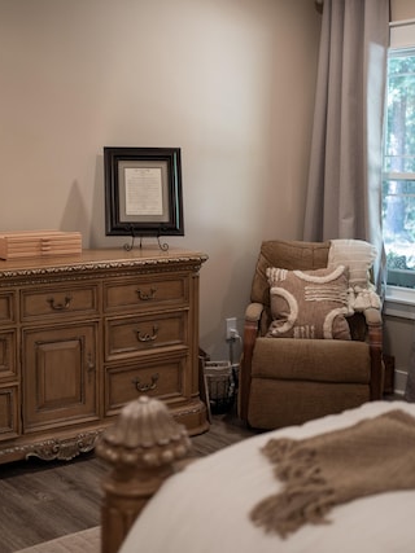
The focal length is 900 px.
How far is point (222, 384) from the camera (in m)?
4.754
